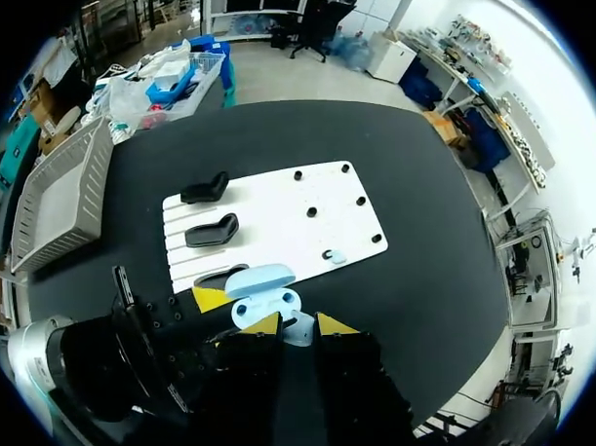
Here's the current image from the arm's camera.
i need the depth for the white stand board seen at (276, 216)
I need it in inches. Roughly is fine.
11

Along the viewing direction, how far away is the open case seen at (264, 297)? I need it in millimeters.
134

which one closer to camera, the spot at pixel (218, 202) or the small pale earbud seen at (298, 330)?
small pale earbud seen at (298, 330)

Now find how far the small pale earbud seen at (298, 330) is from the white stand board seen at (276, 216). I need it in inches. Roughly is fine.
7

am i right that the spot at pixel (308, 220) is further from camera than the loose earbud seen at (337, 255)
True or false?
True

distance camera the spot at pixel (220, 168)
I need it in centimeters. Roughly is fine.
29

